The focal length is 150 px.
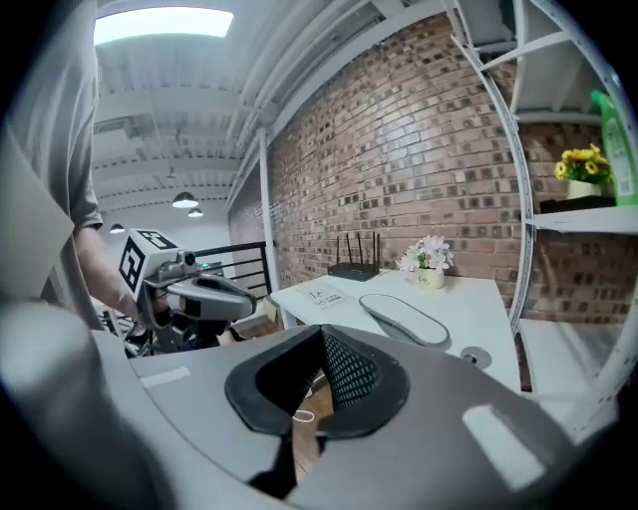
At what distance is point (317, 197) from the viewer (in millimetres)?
1250

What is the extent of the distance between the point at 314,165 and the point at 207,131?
2320mm

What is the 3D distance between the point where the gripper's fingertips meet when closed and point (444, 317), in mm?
425

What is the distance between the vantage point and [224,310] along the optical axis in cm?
13.1

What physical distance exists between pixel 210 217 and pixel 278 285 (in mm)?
4328

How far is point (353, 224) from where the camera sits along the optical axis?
3.297ft

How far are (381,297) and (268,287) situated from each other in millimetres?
1848

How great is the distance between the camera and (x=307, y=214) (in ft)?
4.58

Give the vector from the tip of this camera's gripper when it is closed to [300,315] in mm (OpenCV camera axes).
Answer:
(-61, 158, 354)

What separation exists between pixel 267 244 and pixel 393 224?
152.4cm

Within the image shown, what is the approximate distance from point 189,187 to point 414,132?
19.357 feet

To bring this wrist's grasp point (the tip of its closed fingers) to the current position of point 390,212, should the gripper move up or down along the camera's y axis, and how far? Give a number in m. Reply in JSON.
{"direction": "up", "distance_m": 0.265}

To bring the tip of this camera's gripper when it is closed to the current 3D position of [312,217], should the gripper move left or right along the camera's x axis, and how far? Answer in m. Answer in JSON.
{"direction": "left", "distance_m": 0.075}

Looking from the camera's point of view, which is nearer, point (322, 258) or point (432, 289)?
point (432, 289)

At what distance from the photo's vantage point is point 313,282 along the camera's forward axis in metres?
0.77

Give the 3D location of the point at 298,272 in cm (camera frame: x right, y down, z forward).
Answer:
(-26.2, 25.3, 168.5)

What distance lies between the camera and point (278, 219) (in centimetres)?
190.6

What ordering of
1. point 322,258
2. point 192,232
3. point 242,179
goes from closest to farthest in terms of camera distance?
point 322,258
point 242,179
point 192,232

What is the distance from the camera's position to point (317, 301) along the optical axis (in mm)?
548

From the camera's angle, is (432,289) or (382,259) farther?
(382,259)

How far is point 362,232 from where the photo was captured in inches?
37.66

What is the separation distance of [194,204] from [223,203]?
2.48 metres

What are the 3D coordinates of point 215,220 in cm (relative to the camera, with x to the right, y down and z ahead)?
(-364.7, -102.5, 450.8)

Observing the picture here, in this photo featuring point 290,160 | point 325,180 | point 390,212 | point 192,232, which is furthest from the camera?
point 192,232

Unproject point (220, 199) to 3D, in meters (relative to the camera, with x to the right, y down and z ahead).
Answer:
(-3.524, -1.774, 4.534)

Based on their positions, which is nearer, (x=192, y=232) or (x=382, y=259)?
(x=382, y=259)

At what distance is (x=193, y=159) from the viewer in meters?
2.42
